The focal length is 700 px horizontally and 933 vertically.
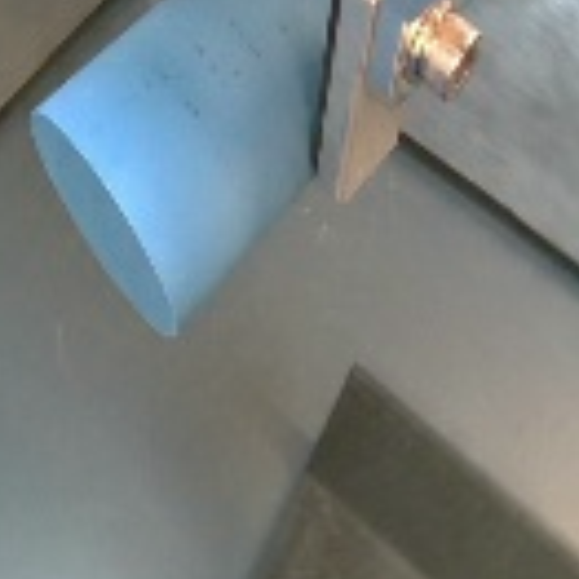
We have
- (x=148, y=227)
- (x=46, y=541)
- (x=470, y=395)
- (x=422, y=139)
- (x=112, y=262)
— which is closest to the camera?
(x=148, y=227)

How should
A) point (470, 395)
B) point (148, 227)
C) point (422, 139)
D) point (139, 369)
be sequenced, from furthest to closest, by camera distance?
point (422, 139) → point (470, 395) → point (139, 369) → point (148, 227)

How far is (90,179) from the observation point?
0.130m

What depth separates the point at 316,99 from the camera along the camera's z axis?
14.6 cm

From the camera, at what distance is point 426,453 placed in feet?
0.922

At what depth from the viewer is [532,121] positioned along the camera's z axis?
0.357 metres

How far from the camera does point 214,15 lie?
14.0cm

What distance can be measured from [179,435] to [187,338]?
35 millimetres

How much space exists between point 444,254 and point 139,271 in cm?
24.9

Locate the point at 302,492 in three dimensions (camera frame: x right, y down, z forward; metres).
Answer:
(0.005, 0.063, 0.295)

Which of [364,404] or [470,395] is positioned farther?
[470,395]

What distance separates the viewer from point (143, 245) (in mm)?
126

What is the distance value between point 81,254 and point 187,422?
8.2 centimetres

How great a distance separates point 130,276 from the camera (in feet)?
0.467

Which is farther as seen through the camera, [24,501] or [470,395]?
[470,395]

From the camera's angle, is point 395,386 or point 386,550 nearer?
point 386,550

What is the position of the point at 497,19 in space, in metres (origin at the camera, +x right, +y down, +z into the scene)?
(0.105, -0.103, 0.355)

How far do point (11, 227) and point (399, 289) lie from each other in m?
0.192

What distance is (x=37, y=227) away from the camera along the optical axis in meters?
0.328

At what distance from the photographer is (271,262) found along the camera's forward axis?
34.2 cm

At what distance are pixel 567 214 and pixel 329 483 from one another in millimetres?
163

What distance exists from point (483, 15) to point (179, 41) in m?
0.260

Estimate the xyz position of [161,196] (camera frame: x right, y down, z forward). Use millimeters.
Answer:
(-24, -13, 128)
